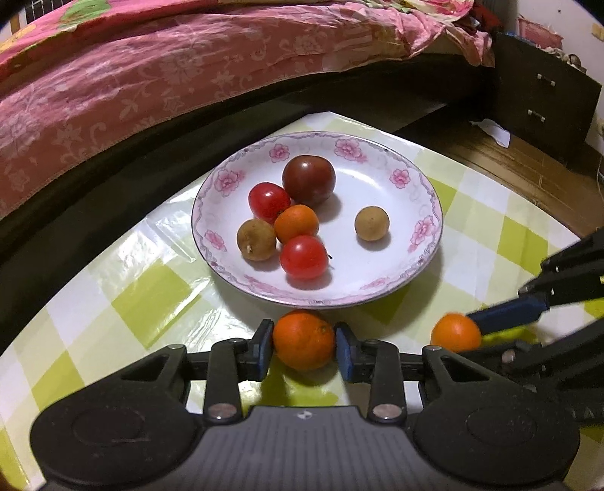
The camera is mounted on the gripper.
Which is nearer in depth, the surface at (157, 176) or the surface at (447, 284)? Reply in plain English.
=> Weighing the surface at (157, 176) against the surface at (447, 284) for camera distance, the nearer is the surface at (447, 284).
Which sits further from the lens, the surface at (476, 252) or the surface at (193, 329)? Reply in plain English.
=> In terms of distance to the camera, between the surface at (193, 329) and the surface at (476, 252) the larger belongs to the surface at (476, 252).
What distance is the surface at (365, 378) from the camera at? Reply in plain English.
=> By my estimate, the surface at (365, 378) is 0.107 m from the camera.
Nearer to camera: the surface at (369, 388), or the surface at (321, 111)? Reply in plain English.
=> The nearer to the camera, of the surface at (369, 388) and the surface at (321, 111), is the surface at (369, 388).
